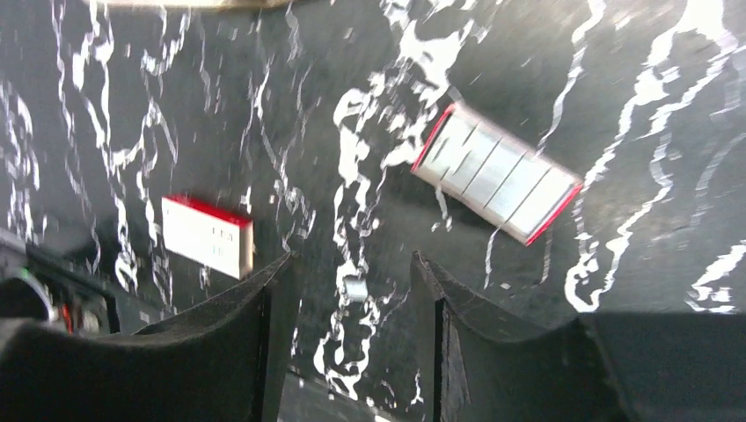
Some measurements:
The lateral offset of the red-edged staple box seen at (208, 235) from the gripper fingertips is 0.103 m to the left.
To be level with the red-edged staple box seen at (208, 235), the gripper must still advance 0.075 m.
